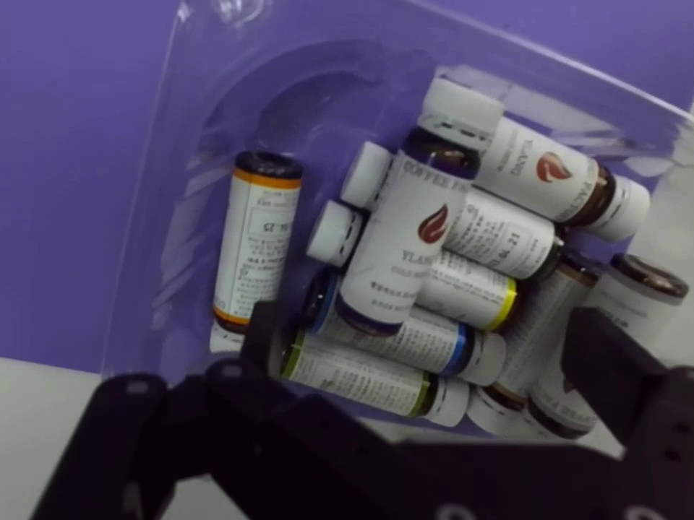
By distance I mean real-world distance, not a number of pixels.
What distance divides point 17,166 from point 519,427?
21.4cm

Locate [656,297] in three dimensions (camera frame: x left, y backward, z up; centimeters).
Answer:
(-9.5, -16.8, -1.2)

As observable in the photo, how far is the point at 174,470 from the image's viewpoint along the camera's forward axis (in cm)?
11.3

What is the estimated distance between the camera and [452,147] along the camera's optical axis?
0.150 m

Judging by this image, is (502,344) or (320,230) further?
(502,344)

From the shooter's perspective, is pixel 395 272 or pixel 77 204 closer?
pixel 395 272

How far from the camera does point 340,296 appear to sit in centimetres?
17.2

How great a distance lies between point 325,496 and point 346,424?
1.2 centimetres

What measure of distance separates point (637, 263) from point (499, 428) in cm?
8.4

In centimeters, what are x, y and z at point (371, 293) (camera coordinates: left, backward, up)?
(-0.8, -16.3, -1.0)

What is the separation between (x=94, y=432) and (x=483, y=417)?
16.2cm

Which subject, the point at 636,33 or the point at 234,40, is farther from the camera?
the point at 636,33

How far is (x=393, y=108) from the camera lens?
0.622ft

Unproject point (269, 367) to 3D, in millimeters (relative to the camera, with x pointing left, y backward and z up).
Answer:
(19, -128, -26)

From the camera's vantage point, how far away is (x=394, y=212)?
6.12 inches

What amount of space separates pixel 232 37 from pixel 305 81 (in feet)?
0.204

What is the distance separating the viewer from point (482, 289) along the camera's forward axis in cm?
19.2

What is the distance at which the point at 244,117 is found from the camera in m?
0.189

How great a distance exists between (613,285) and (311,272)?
4.18 inches

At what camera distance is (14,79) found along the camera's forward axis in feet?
0.597

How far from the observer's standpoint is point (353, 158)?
0.640 ft

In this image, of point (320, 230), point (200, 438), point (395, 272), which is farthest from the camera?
point (320, 230)

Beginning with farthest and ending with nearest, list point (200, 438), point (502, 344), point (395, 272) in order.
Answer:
point (502, 344), point (395, 272), point (200, 438)
